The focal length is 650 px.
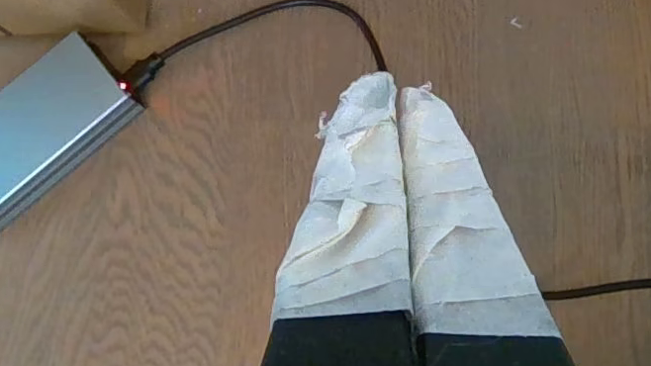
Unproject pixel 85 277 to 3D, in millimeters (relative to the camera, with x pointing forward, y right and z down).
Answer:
(704, -258, 100)

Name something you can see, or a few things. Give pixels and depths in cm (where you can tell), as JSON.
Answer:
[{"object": "grey power brick", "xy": [28, 133], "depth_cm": 67.5}, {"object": "black cable", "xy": [305, 3]}]

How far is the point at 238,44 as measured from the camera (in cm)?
73.0

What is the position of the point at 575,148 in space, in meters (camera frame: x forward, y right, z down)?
(0.680, 0.263, -0.037)

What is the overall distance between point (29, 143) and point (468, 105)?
46.5 centimetres

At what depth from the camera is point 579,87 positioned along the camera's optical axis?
68.9cm

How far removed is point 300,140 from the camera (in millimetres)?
706

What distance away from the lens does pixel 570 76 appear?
69.2 centimetres

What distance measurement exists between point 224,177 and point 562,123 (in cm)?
36.8

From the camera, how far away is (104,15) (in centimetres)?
66.9

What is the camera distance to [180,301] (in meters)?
0.692

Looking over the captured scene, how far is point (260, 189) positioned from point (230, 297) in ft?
0.383

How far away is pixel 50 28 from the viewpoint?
0.709 meters

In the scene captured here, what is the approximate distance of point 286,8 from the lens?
0.731 m

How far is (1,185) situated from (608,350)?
63.3cm
